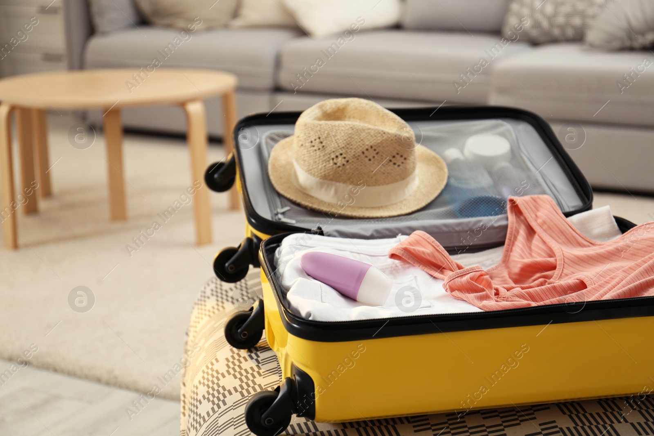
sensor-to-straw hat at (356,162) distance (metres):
1.3
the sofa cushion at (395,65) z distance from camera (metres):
2.5
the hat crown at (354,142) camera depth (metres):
1.3
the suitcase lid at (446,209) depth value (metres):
1.3
